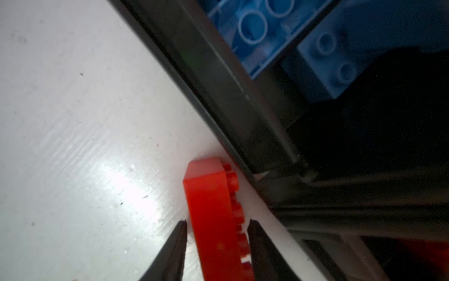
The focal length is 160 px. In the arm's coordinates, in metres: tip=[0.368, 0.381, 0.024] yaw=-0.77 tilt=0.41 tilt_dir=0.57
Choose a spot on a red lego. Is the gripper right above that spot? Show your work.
Red lego: at (213, 219)
Where the gripper would land: (219, 230)
Error right in the picture ≈ -0.005 m
Error up in the picture ≈ 0.018 m
Picture right, in the arm's axes = (cos(yaw), sin(yaw)) = (cos(-0.77), sin(-0.77)) = (0.718, -0.696)
Picture up, in the arm's axes = (-sin(yaw), cos(yaw)) = (0.696, 0.718)
Move = error right × picture right + error up × picture up = -0.005 × (0.718, -0.696) + 0.018 × (0.696, 0.718) = (0.009, 0.016) m
New position = tip + move = (0.368, 0.381) + (0.009, 0.016) = (0.377, 0.397) m
Length of the move = √(0.009² + 0.016²) = 0.018 m
Lined up (within 0.02 m)? 0.018 < 0.02, so yes
